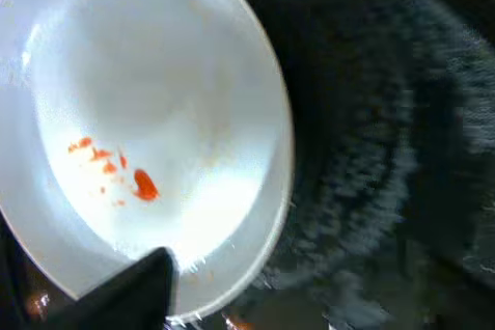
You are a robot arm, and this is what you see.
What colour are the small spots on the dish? The small spots are orange-red.
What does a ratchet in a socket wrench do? It lets the handle swing back without turning the fastener, so you needn't reposition the wrench.
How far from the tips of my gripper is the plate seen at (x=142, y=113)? 12.2 cm.
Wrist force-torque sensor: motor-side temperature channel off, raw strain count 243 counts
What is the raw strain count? The raw strain count is 243 counts.
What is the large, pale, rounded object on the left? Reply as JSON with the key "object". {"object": "dish"}
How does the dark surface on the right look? It is blotchy, with mottled grey patches over black.
